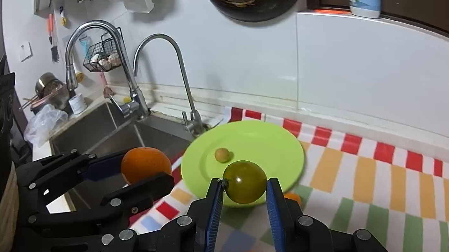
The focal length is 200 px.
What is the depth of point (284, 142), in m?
0.370
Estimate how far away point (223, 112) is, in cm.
50.7
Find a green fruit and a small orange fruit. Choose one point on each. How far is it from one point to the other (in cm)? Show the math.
Green fruit: at (245, 177), depth ≈ 11.4 cm
Small orange fruit: at (141, 163), depth ≈ 12.7 cm
Offset across the image ≈ 7.5 cm
Depth offset = 12.7 − 11.4 = 1.3 cm
Distance = √(offset across the image² + depth offset²) = √(7.5² + 1.3²) = 7.6 cm
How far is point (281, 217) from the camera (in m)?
0.080
